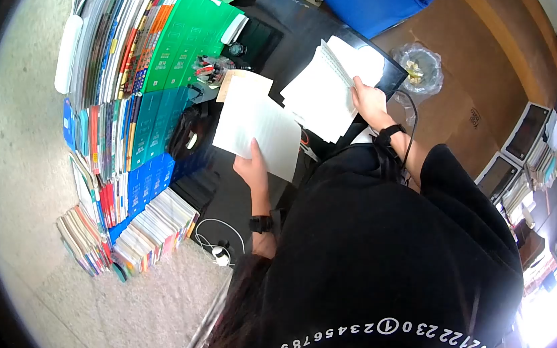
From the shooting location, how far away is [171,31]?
1.171 feet

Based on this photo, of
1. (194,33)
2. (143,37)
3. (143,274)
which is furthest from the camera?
(143,274)

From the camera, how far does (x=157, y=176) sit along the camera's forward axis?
2.675 ft

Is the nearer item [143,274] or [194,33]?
[194,33]

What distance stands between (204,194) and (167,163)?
40.6 centimetres

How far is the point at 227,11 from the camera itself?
458mm

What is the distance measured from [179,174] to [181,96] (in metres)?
0.584

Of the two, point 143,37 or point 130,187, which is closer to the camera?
point 143,37

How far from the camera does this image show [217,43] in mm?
562

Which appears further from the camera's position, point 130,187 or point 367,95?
point 130,187

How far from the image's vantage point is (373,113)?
433 mm

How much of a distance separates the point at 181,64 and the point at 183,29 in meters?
0.123

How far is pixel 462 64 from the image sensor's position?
82.4cm

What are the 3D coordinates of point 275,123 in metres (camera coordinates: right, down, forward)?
(-0.008, -0.134, 0.537)

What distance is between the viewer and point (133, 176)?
0.624 metres

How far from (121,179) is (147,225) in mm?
347

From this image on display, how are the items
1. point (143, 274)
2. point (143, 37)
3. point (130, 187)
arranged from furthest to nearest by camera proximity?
point (143, 274), point (130, 187), point (143, 37)

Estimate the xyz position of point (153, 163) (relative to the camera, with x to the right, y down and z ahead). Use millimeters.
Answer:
(-507, -36, 723)

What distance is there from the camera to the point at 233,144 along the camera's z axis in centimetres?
42.5

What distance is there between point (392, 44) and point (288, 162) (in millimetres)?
1051

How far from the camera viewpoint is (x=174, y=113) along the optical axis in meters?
0.653

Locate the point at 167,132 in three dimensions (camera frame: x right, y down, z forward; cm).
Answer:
(-42.3, -15.0, 68.6)

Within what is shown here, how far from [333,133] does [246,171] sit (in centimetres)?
33.5
